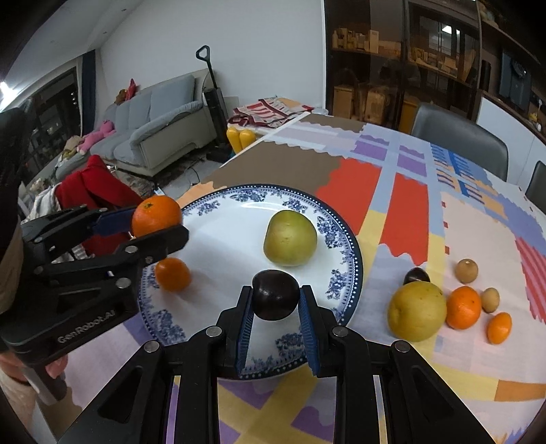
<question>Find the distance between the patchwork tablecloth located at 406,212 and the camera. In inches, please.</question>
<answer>9.2 in</answer>
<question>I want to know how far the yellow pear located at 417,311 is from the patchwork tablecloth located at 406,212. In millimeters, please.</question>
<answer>164 mm</answer>
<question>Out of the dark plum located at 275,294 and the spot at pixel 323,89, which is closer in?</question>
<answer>The dark plum located at 275,294</answer>
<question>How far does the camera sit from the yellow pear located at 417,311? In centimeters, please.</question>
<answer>11.3 cm</answer>
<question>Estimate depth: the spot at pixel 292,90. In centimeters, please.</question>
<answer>129.7 cm</answer>
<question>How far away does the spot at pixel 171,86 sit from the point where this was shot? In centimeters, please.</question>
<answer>150.5 cm</answer>
